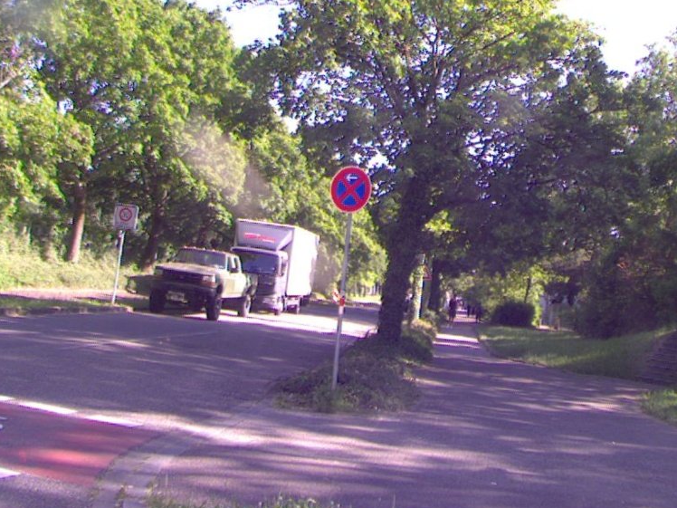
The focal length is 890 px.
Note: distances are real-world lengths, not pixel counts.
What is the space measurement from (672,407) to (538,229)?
5672 mm

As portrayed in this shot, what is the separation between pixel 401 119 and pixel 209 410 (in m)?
10.8

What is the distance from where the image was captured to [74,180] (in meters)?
34.1

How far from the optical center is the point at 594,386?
63.3 ft

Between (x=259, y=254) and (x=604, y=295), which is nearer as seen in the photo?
(x=604, y=295)

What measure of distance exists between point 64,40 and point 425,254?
12.1 m

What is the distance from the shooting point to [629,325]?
107ft

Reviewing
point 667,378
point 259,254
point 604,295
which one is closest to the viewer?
point 667,378

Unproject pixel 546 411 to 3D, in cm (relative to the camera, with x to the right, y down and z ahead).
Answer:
(321, 233, 1348)

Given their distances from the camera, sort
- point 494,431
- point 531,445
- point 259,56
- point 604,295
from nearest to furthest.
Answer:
point 531,445 → point 494,431 → point 259,56 → point 604,295

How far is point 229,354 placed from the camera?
1728 cm

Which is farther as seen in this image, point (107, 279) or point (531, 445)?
point (107, 279)

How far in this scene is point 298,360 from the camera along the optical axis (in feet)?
60.5

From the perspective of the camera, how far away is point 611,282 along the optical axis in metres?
33.3

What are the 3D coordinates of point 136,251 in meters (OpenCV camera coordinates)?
(-9.32, -0.09, 42.76)

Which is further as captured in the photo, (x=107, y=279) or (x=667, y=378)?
(x=107, y=279)

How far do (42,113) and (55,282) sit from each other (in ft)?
20.4

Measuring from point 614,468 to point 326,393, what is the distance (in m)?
3.72

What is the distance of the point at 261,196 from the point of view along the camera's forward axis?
40.7 m

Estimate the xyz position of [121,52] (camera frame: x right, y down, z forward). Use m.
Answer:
(-6.75, -6.09, 29.08)

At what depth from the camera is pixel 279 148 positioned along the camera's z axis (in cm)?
4291

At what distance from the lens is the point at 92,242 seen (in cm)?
3803

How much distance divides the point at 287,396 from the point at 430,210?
10.8 meters
